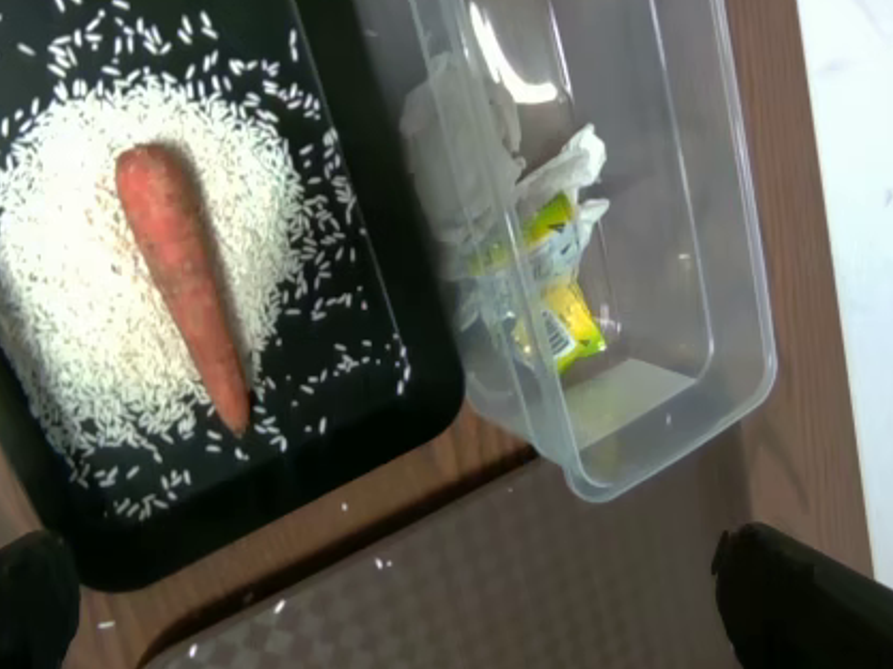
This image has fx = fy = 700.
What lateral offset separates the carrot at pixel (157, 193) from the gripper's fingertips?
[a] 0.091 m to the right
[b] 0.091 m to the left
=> [b] 0.091 m to the left
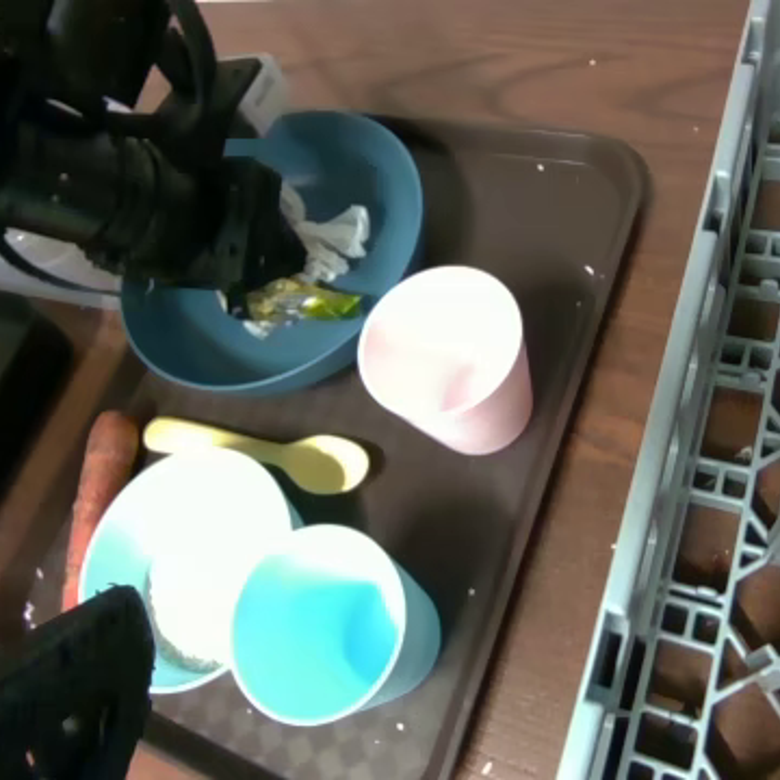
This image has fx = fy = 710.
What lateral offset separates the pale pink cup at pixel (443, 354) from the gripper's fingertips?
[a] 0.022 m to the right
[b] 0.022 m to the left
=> [b] 0.022 m to the left
